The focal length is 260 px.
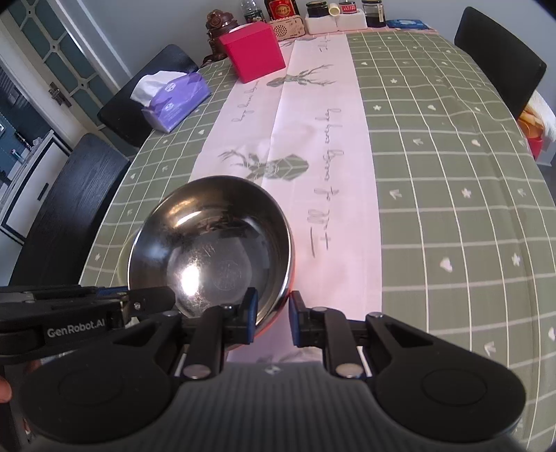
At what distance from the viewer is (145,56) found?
2.768ft

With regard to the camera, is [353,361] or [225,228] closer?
[353,361]

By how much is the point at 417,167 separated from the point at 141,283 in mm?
340

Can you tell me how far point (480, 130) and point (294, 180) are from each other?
0.32 metres

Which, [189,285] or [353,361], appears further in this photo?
[189,285]

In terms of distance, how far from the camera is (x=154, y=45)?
0.79m

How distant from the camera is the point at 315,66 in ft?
1.68

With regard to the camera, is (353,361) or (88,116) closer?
(353,361)

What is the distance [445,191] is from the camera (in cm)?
27.3

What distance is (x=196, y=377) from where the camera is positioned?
54 mm

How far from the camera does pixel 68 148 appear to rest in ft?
4.65

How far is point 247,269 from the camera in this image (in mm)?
163

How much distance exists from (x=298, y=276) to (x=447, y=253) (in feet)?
0.56

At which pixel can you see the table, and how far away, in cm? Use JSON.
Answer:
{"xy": [451, 173], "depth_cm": 28.1}

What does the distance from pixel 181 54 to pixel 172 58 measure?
0.152ft

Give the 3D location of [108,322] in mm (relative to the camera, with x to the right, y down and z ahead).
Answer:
(-83, 44, 106)

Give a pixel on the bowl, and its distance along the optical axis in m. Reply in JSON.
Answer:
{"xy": [212, 243], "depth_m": 0.176}

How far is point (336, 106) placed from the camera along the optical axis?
409mm

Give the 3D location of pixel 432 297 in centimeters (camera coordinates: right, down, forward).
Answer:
(16.2, 6.4, 22.4)
